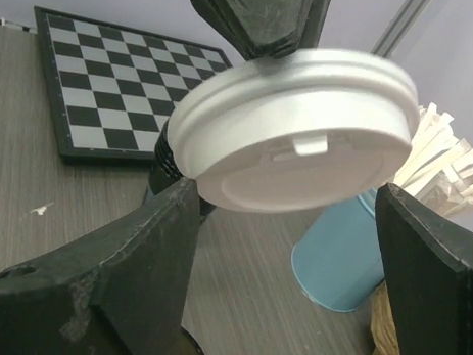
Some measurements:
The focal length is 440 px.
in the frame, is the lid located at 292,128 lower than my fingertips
no

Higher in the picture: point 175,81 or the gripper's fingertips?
point 175,81

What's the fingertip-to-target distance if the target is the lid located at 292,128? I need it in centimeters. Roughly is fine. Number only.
4

